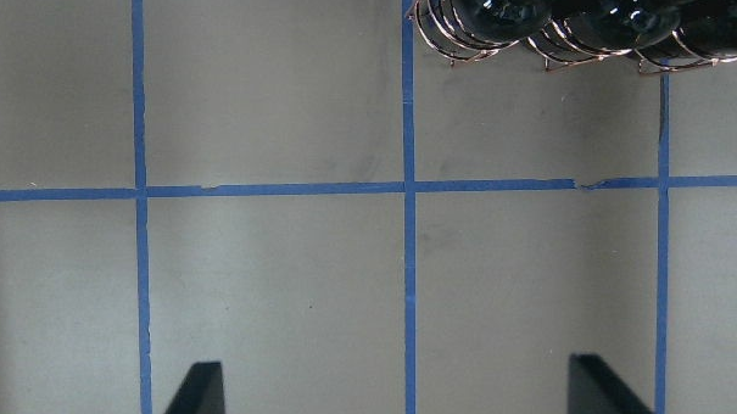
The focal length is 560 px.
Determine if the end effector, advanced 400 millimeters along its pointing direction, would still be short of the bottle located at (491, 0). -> No
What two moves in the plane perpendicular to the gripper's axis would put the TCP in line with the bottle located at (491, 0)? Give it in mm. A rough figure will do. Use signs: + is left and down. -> [-73, -139]
